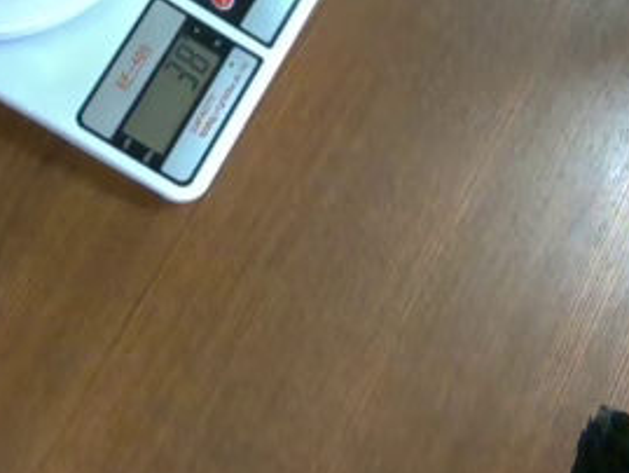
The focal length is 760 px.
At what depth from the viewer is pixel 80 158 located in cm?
32.7

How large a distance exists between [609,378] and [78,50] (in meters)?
0.273

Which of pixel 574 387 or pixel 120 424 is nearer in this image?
pixel 120 424

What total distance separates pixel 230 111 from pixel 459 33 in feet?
0.398

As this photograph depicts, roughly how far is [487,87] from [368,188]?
7.7cm

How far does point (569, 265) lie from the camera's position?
1.181ft

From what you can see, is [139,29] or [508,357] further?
[508,357]

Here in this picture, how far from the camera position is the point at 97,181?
0.327 metres

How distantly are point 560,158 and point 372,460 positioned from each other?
16.3 cm

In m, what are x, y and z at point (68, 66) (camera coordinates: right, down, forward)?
(-0.104, -0.071, 0.307)

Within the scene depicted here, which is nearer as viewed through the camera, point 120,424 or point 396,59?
point 120,424

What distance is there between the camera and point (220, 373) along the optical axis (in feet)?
1.068

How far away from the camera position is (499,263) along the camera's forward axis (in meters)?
0.354

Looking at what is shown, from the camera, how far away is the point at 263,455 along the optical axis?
12.77 inches

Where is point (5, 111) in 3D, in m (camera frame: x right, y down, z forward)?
(-0.138, -0.056, 0.324)

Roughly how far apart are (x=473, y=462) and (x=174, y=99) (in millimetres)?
201

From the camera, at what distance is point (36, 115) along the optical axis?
0.305 metres

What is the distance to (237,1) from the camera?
0.329 meters

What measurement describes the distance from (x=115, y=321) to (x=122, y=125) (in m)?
0.084

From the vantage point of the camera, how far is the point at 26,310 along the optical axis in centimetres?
31.4

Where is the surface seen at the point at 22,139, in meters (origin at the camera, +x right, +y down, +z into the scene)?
(-0.130, -0.043, 0.324)
